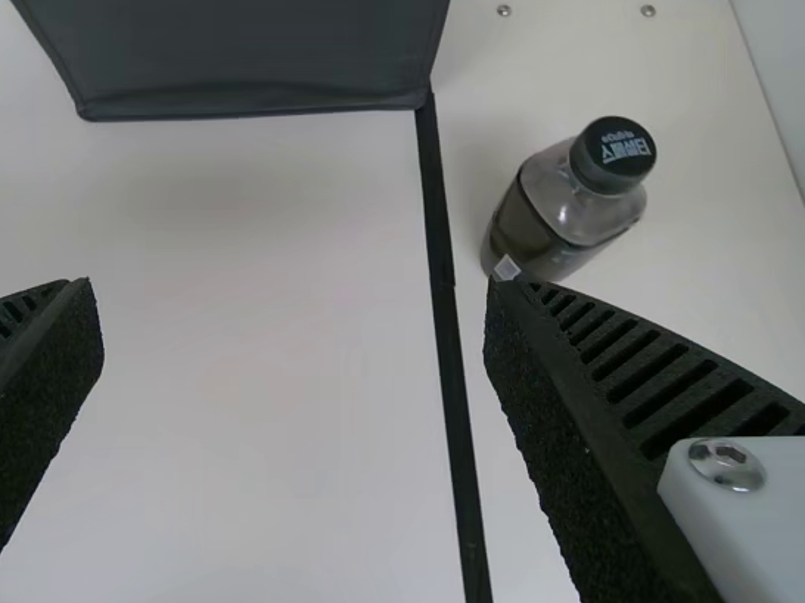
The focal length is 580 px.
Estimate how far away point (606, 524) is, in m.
0.07
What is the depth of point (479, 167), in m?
0.48
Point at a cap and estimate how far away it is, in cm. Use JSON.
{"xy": [614, 155], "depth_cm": 29.5}
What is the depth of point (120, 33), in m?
0.40
